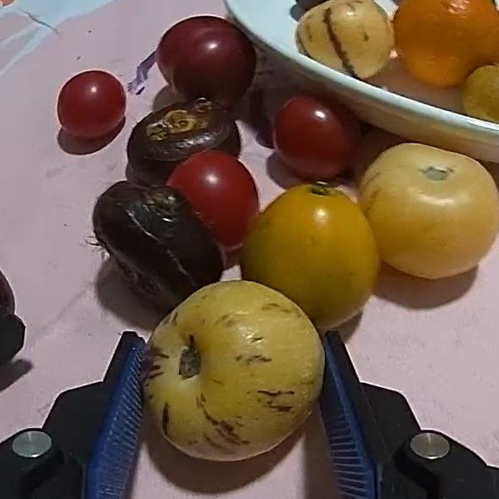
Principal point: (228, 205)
Input: Measured from the camera, what are the coordinates of the pale yellow apple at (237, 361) along x right, y down, z forward? Please use centimeters.
Output: [0.1, 2.8, 9.6]
